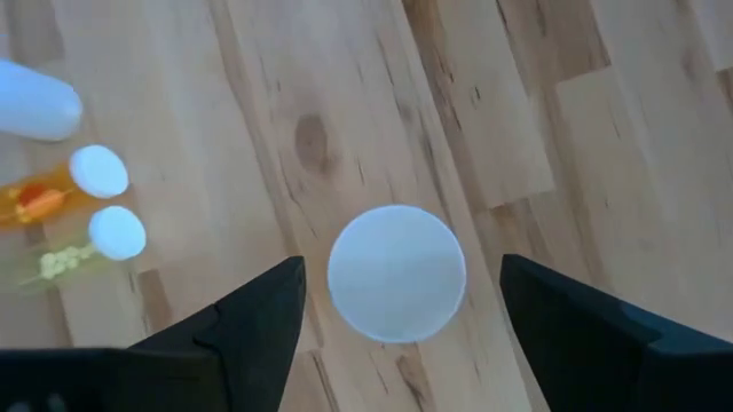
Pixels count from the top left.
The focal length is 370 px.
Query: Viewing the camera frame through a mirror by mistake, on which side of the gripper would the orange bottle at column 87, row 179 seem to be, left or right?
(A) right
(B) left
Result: A
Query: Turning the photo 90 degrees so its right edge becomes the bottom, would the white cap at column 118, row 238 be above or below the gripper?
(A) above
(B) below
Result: A
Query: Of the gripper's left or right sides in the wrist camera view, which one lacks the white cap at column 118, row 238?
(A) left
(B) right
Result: B
